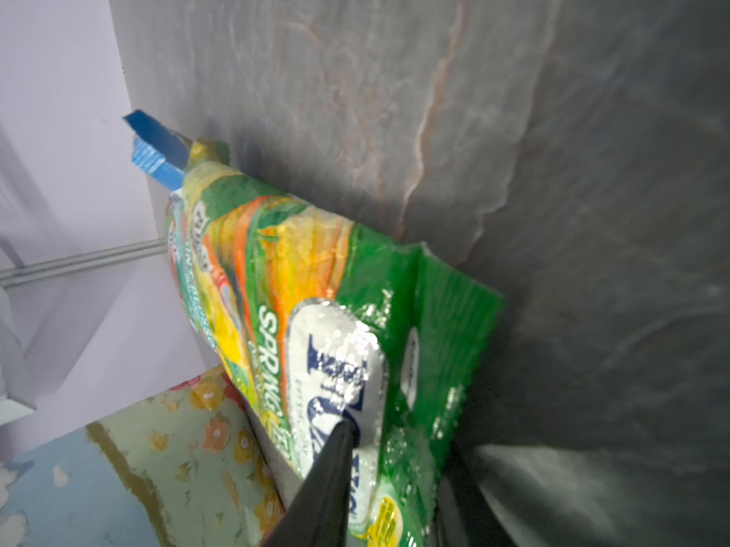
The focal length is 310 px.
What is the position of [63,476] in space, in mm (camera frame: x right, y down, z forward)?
(-253, 159, 282)

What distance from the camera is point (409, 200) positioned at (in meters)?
0.079

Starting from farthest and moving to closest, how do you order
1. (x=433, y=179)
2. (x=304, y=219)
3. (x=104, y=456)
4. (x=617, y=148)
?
(x=104, y=456) → (x=304, y=219) → (x=433, y=179) → (x=617, y=148)

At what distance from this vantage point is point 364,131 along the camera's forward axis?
8.5cm

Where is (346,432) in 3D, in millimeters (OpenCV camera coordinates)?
(-5, 42, 90)

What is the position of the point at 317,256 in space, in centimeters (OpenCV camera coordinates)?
(-1.3, -0.4, 8.4)

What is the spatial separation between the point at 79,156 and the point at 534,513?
0.777 m

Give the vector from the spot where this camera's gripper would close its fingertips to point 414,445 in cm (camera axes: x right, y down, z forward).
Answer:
(0.6, -0.6, -1.5)

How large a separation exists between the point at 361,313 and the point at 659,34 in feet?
0.219

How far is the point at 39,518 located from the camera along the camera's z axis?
257mm

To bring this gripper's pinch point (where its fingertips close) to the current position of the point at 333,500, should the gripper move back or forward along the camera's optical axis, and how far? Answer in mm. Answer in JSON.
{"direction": "back", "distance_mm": 23}

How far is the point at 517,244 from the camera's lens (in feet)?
0.193

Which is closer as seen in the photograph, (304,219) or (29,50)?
(304,219)

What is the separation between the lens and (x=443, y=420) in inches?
2.67

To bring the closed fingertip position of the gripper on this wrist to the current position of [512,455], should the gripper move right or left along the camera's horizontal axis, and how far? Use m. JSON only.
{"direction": "right", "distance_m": 0.029}

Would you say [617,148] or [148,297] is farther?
[148,297]

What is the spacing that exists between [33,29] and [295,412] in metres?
0.582

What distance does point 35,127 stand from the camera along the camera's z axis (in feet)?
1.649

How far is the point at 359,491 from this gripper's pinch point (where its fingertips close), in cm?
2.6

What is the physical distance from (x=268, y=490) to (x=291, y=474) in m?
0.122

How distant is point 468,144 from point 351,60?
4.3 cm

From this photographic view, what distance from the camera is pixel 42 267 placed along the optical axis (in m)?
0.766

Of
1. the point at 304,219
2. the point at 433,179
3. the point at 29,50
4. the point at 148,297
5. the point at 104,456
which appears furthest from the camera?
the point at 148,297

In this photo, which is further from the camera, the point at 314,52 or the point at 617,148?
the point at 314,52

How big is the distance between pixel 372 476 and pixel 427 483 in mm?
27

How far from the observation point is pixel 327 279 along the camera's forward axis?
0.081 metres

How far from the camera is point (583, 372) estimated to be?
0.055 meters
